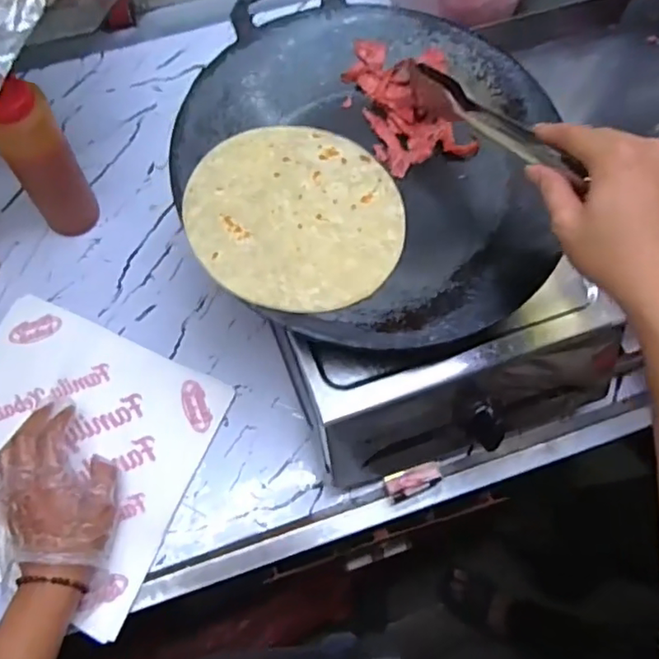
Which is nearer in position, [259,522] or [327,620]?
[259,522]

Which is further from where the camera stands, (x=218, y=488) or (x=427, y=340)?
(x=218, y=488)

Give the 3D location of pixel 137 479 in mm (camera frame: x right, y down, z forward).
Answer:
(-185, 143, 535)

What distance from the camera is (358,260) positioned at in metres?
0.472

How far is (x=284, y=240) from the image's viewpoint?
467 millimetres

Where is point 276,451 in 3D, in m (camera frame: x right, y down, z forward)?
(-0.056, 0.121, 0.565)

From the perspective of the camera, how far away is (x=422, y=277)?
47.3 centimetres

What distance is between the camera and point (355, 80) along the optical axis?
1.777ft

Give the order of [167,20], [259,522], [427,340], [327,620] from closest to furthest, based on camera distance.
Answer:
[427,340] < [259,522] < [167,20] < [327,620]

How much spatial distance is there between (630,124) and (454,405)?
0.632m

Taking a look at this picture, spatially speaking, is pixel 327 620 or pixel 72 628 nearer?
pixel 72 628

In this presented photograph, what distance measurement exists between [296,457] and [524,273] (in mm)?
268

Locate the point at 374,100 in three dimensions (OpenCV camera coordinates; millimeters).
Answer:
(36, -206, 535)

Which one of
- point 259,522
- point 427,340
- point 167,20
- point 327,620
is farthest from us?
point 327,620

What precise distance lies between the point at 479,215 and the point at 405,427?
0.189 meters

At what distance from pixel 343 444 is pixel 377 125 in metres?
0.284

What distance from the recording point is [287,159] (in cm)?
50.2

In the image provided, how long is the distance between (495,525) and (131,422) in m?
1.161

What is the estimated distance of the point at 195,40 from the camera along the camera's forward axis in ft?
2.399

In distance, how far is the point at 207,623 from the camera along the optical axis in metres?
0.878

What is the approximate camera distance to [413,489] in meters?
0.543

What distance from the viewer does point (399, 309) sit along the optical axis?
1.501ft

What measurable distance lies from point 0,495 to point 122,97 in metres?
0.477
